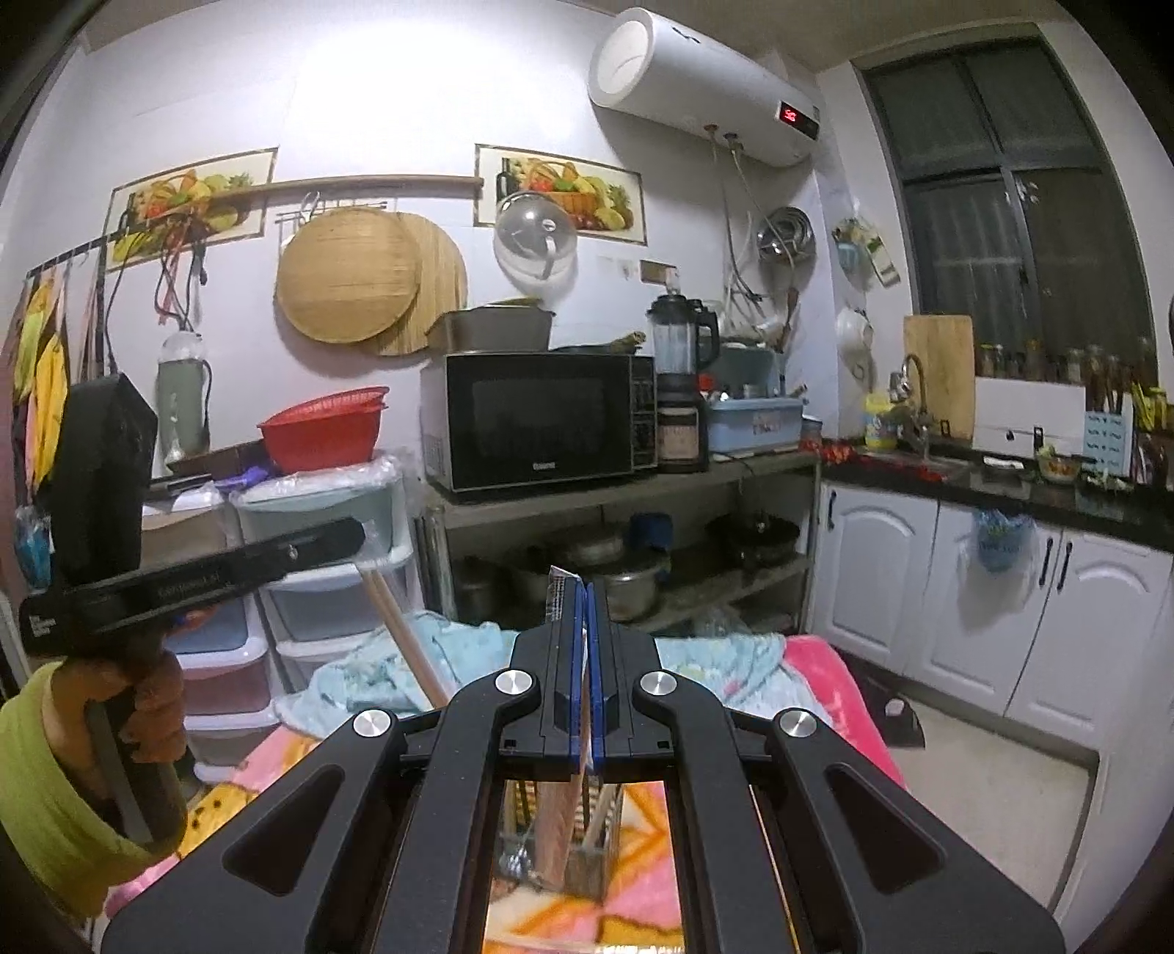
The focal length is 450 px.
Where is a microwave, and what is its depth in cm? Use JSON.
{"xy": [536, 419], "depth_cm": 86.7}
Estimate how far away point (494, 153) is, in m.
1.06
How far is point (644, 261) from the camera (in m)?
1.35
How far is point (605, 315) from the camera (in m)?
1.31
